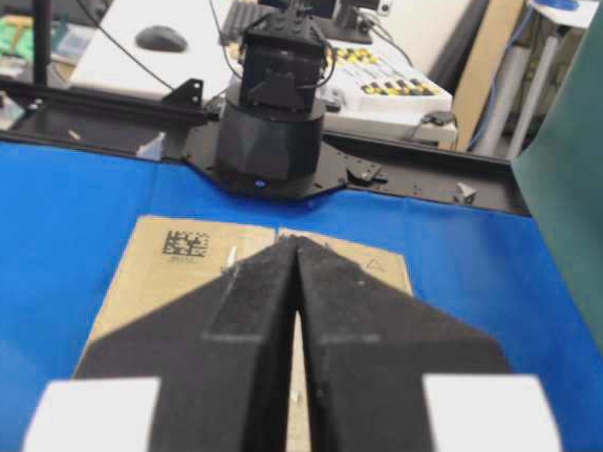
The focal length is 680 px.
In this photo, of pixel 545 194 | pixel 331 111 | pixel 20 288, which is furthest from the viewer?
pixel 331 111

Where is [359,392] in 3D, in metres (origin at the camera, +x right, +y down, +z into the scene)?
(0.007, 0.021, 0.084)

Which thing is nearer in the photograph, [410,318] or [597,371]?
[410,318]

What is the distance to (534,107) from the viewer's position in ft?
8.784

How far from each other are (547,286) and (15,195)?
57.1 centimetres

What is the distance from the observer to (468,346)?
0.093m

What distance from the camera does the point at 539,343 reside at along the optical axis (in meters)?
0.651

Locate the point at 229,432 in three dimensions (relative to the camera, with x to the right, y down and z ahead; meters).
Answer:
(-0.008, 0.022, 0.074)

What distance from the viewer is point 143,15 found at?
1.375 meters

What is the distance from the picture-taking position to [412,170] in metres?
0.956

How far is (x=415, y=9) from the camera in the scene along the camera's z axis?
2.605 m

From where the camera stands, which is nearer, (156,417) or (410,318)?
(156,417)

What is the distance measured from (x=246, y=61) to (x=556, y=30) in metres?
2.122

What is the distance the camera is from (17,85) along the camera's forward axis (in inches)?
36.28

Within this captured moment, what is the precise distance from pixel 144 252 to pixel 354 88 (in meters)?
0.808

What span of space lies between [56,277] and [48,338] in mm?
80

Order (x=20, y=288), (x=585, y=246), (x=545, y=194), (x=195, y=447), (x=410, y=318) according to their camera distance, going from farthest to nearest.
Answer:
(x=545, y=194) → (x=585, y=246) → (x=20, y=288) → (x=410, y=318) → (x=195, y=447)

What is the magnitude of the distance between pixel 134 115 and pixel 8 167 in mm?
233

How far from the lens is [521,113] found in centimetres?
271.7

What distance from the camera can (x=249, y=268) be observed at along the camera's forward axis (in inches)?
5.23

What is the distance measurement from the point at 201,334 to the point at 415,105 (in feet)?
3.904

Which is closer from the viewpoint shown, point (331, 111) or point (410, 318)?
point (410, 318)

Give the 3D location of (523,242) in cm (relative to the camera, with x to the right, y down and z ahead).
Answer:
(26.8, 2.0, 82.2)
